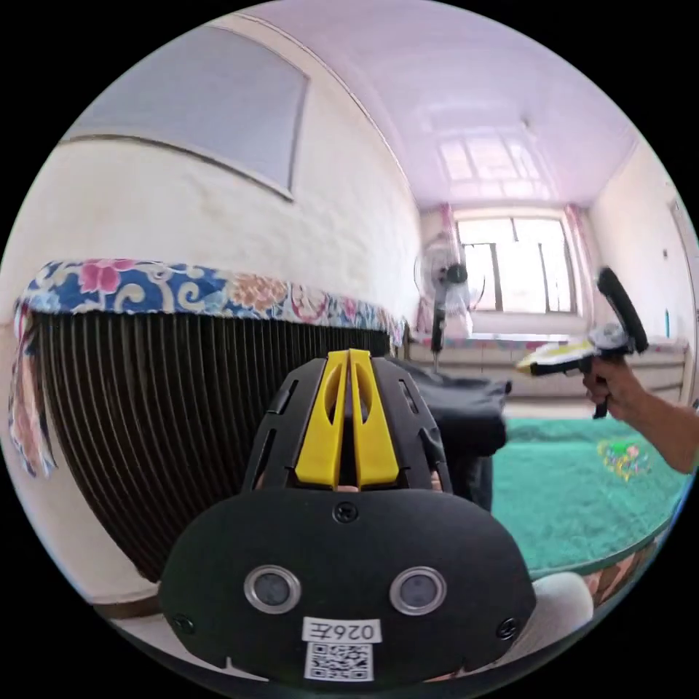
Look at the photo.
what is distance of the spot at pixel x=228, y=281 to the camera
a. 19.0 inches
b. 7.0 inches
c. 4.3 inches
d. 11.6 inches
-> a
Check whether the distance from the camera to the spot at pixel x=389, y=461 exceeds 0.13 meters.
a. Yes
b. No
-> b
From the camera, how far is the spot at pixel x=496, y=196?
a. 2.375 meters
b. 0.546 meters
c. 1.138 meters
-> a
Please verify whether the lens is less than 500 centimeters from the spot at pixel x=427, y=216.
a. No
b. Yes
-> b
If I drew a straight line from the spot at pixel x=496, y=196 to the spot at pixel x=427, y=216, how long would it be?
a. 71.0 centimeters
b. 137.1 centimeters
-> b
